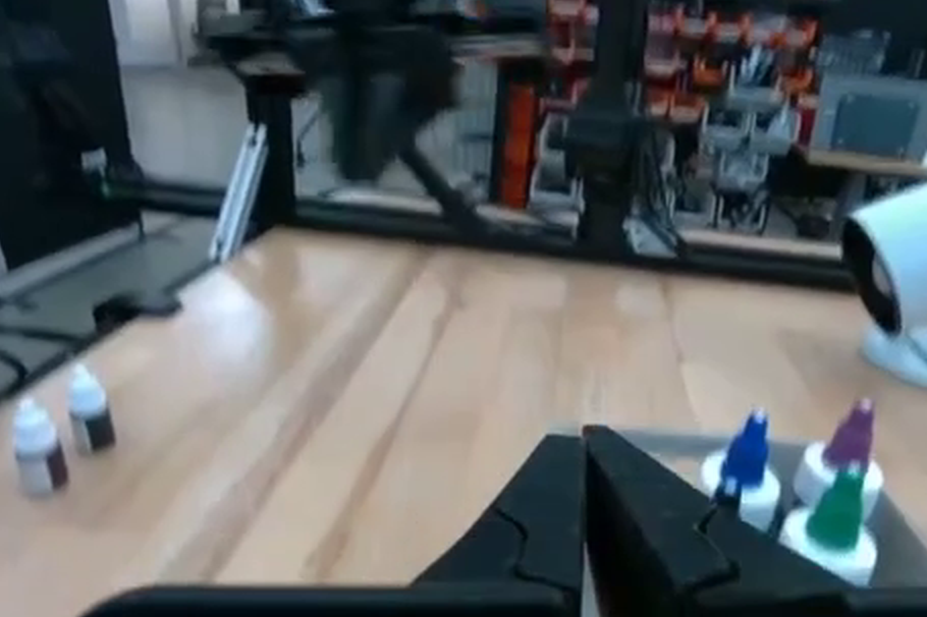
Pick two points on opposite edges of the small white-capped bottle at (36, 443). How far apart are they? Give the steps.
Actual span ~ 4.9 cm
Opposite edges: (26, 397), (48, 493)
Span in the image = sqrt((48 - 26)**2 + (493 - 397)**2) = 98 px
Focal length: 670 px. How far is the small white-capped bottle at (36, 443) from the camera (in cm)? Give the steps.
Distance = focal length * actual span / span in the image = 670 * 4.9 / 98 = 33.5 cm
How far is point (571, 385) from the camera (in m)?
0.47
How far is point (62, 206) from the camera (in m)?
0.74
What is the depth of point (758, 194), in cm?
216.1
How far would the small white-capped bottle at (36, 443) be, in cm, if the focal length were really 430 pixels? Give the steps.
Distance = focal length * actual span / span in the image = 430 * 4.9 / 98 = 21.5 cm
